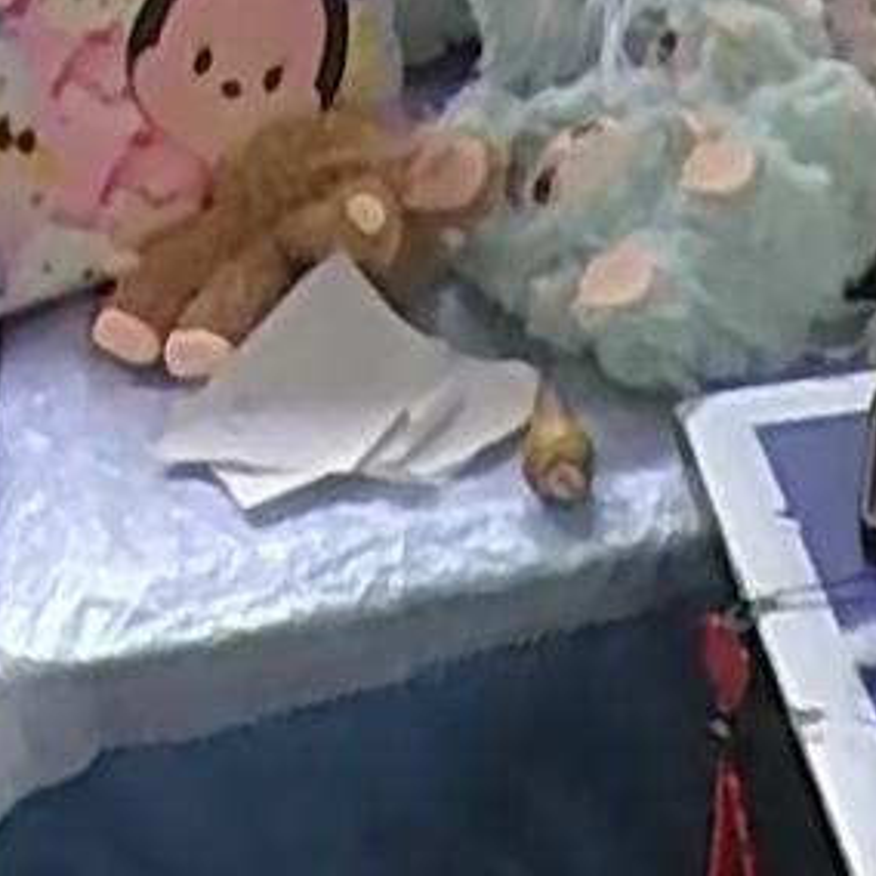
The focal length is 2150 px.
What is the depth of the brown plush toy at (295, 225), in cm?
70.9
